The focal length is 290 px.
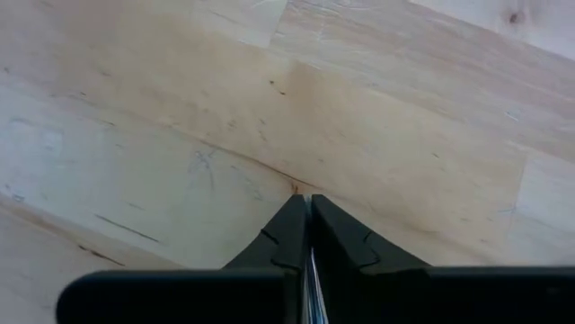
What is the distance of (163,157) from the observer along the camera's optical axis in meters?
0.112

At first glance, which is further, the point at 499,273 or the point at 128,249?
the point at 128,249

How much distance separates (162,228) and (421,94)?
0.114 m

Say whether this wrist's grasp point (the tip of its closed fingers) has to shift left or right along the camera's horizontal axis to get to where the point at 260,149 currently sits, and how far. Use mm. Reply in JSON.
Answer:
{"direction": "left", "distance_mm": 20}

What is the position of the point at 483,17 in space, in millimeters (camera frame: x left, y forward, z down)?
(-84, 122, -60)

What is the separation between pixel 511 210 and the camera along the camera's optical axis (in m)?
0.112

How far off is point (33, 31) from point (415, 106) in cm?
15.7

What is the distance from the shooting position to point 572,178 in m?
0.114

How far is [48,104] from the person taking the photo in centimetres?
11.3

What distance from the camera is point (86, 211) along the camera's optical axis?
0.356 ft

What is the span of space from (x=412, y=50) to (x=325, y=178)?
0.211ft

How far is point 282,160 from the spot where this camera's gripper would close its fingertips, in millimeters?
22

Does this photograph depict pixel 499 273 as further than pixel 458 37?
No

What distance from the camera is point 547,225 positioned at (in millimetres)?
112

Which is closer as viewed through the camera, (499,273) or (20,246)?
(499,273)

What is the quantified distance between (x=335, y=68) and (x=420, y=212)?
0.215 ft

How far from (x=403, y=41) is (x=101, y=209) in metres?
0.137

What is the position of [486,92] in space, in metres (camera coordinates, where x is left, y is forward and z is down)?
(-0.082, 0.118, -0.027)

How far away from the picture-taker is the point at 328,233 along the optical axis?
80 mm

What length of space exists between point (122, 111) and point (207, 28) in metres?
0.048

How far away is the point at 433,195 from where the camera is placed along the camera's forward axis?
11.2cm

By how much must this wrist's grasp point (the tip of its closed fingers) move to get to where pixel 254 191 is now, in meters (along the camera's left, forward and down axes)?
(0.022, 0.002, -0.006)

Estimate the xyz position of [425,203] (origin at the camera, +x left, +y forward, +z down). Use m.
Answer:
(-0.054, 0.112, 0.017)

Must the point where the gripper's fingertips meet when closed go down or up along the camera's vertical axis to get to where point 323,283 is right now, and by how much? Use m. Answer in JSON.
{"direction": "down", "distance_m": 0.019}

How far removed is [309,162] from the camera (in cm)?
11.3
